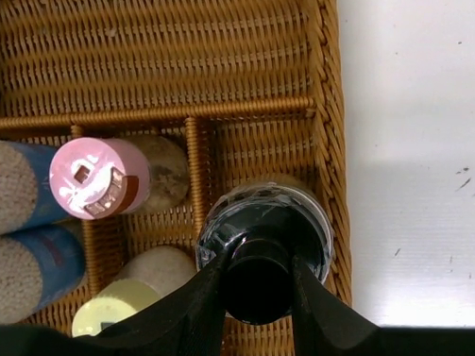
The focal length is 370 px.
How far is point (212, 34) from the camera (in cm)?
29.7
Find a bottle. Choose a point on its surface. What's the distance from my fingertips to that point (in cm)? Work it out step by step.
Where the fingertips would meet: pixel (259, 262), depth: about 14.9 cm
Bottle: pixel (102, 178), depth: about 20.6 cm
Ahead = object depth - fingertip depth = 20.6 - 14.9 = 5.7 cm
Right of the fingertips: about -9.0 cm
Down from the fingertips: about -3.9 cm
Straight-line distance = sqrt(ahead^2 + right^2 + down^2) = sqrt(5.7^2 + (-9.0)^2 + (-3.9)^2) = 11.3 cm
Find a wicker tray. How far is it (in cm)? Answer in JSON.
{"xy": [230, 73], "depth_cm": 30.1}
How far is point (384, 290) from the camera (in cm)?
32.7
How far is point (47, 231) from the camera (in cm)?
26.4
